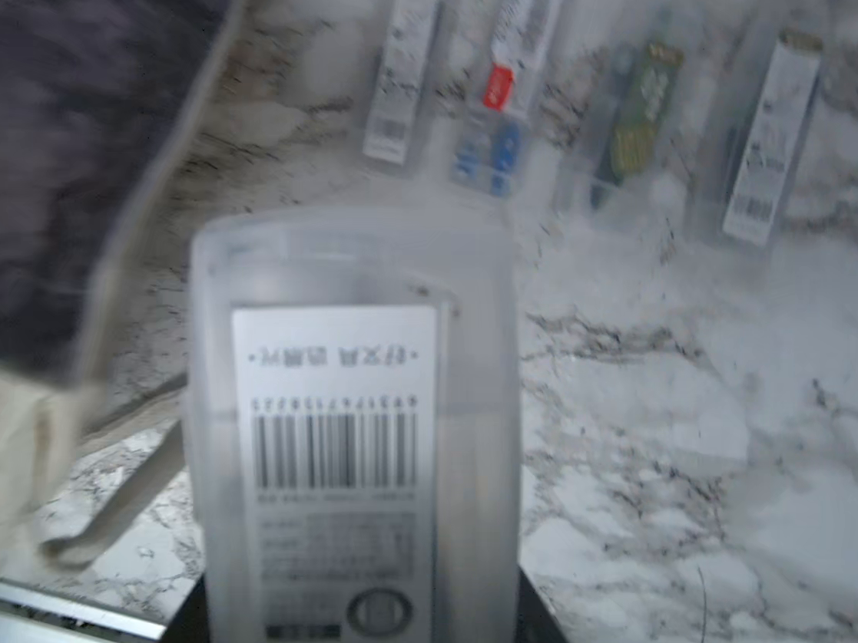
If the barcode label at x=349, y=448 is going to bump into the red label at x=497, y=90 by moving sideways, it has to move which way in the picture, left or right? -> Right
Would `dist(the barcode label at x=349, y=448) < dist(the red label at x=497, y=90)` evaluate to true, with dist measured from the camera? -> Yes
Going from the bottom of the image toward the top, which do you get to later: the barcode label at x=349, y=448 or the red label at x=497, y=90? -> The red label
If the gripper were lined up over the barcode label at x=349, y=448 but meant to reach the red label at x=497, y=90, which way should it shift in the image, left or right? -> Right
